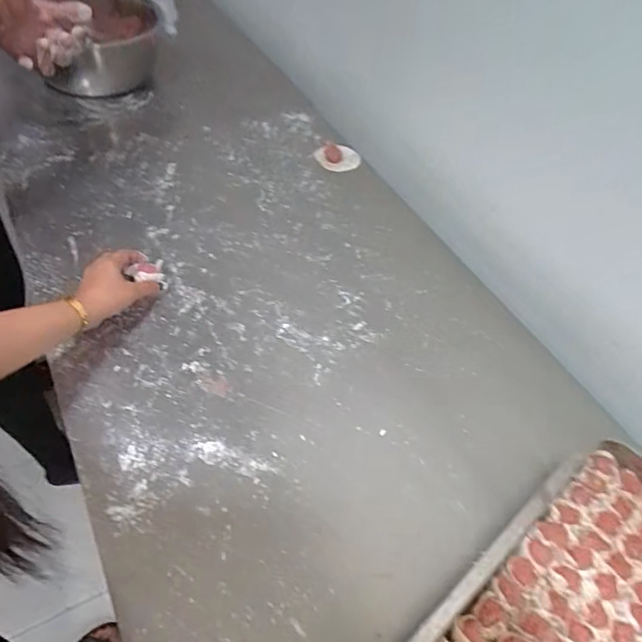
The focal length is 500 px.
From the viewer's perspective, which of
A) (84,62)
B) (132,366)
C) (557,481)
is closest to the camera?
(557,481)

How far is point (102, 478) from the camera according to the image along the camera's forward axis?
51.9 centimetres

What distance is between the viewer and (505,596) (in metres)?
0.461

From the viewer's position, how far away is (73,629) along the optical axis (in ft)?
3.487

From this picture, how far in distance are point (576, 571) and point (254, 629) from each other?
310mm

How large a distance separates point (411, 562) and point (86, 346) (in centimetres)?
45.2

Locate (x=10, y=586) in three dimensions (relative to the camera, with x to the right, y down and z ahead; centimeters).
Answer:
(-66.1, 56.4, 105.6)

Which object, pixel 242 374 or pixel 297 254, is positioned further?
pixel 297 254

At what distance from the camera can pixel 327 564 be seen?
495 millimetres

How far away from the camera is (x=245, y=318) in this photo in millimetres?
672

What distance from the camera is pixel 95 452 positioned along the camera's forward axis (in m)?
0.535

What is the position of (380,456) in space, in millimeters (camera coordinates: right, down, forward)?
(68, 156, 574)

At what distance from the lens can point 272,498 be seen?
1.726ft

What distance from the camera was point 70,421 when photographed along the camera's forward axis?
0.559 m

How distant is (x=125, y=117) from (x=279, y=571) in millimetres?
861

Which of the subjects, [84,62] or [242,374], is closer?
[242,374]

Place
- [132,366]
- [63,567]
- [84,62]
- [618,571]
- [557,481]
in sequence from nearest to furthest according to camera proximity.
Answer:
[618,571], [557,481], [132,366], [84,62], [63,567]

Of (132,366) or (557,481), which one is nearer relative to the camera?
(557,481)

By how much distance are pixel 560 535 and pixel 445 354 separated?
9.91 inches

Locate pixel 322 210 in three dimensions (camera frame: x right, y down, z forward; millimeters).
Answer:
(3, -186, 832)

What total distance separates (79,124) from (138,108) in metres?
0.127

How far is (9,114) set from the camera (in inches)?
35.67

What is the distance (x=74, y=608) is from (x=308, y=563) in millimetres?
878
